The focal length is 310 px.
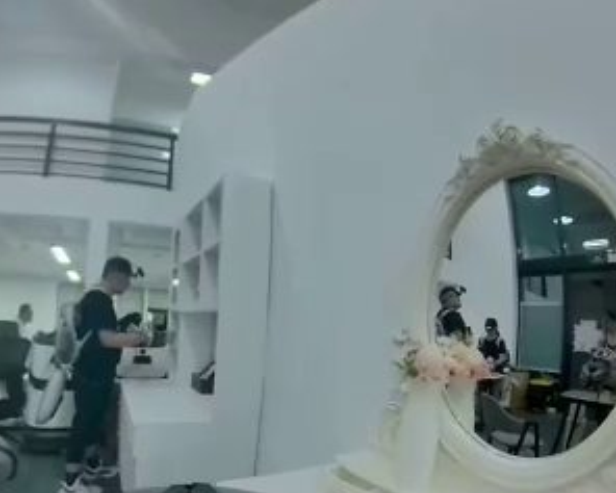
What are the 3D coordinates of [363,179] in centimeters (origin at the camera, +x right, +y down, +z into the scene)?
(17.4, -20.8, 105.7)

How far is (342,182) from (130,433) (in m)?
1.36

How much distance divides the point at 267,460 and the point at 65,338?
1.81 metres

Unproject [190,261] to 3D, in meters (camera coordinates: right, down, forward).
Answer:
(-0.672, 0.068, 1.763)

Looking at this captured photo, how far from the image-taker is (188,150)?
329.8 cm

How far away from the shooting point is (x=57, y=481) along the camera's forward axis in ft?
4.28

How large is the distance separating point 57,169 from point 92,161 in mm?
444

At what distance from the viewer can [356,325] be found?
38.33 inches

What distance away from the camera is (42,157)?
293.7 centimetres

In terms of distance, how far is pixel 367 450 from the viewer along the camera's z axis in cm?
78.0

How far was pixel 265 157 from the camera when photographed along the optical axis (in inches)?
66.16

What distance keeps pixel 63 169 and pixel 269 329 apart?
11.165ft

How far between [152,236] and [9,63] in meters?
3.22

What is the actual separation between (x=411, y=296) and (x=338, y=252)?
340mm

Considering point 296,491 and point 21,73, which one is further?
point 21,73

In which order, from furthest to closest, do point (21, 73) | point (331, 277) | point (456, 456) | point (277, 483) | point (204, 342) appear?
1. point (21, 73)
2. point (204, 342)
3. point (331, 277)
4. point (277, 483)
5. point (456, 456)

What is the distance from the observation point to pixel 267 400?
130.4 centimetres

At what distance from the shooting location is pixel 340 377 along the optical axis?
38.47 inches

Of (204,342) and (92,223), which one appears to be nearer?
(204,342)

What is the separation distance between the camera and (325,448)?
36.97 inches

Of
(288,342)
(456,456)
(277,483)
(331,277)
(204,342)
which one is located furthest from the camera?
(204,342)

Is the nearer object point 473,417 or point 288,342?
point 473,417

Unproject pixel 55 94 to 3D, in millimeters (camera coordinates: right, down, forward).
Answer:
(-2975, -2202, 3165)
